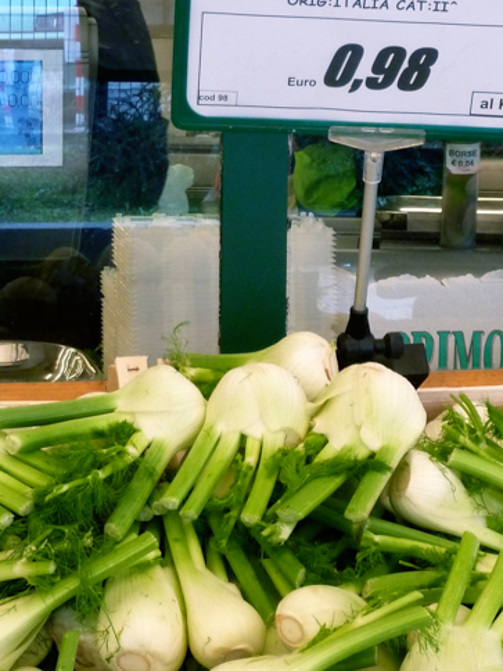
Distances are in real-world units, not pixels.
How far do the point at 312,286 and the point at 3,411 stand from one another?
0.85 meters

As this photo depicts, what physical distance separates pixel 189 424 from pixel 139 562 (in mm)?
169

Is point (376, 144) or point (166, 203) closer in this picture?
point (376, 144)

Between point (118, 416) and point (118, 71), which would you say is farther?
point (118, 71)

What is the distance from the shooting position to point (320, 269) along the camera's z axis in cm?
198

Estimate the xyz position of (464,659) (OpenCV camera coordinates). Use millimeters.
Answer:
(176, 266, 1060)

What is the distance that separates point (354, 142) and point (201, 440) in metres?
0.41

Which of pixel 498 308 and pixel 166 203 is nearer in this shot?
pixel 498 308

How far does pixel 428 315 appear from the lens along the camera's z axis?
2.26 meters

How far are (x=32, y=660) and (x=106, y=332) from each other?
96 cm

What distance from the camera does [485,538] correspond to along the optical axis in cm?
124

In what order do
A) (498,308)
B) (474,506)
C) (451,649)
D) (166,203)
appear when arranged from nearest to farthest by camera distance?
(451,649)
(474,506)
(498,308)
(166,203)

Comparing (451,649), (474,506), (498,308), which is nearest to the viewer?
(451,649)

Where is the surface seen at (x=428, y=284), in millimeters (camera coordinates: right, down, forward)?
(314, -90, 2264)

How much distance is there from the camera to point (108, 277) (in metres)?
2.06

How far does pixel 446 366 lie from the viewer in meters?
2.28

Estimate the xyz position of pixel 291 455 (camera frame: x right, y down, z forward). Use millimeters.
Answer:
(39, 116, 1243)

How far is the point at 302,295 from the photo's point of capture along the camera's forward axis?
6.57 ft

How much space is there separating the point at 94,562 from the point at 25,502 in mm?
84

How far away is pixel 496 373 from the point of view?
5.50 ft

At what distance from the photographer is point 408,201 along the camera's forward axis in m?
3.15

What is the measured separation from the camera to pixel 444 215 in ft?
10.2

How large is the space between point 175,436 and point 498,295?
111cm
